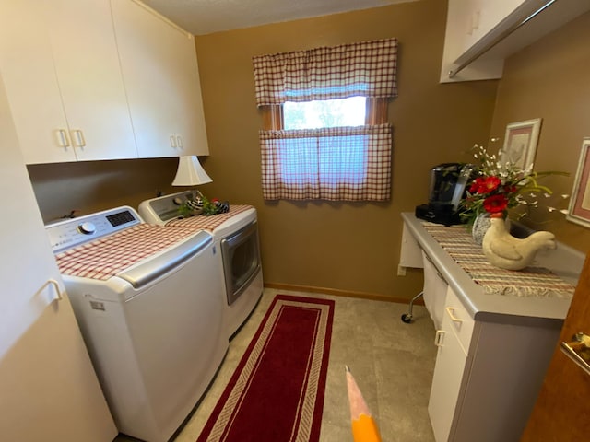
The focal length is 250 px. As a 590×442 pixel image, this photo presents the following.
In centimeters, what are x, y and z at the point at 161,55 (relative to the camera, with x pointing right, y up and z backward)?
(-97, 120, -181)

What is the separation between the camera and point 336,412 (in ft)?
4.58

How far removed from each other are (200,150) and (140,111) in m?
0.66

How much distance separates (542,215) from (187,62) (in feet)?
8.69

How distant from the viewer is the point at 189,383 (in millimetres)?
1359

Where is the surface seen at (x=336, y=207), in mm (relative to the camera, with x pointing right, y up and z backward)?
(380, 121, -2252)

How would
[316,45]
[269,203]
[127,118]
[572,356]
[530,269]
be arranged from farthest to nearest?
[269,203]
[316,45]
[127,118]
[530,269]
[572,356]

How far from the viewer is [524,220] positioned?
1.39 metres

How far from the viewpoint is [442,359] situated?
1133 mm

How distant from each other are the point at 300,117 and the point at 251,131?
476mm

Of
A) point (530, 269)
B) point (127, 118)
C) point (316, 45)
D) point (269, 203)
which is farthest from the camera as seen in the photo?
point (269, 203)

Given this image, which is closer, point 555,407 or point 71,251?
point 555,407

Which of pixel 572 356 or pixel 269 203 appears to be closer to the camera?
pixel 572 356

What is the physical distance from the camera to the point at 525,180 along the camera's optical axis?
3.55ft

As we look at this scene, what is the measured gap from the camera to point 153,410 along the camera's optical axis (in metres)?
1.15

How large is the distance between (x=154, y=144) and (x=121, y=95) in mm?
336

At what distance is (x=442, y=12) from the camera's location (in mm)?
1708

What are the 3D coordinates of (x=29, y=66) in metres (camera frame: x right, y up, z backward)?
(-1.16, 0.67, -1.08)

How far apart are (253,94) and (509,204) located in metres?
1.98

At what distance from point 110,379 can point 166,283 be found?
20.7 inches

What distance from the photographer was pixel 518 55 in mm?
1492

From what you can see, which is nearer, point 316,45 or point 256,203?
point 316,45

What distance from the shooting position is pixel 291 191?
2260 mm
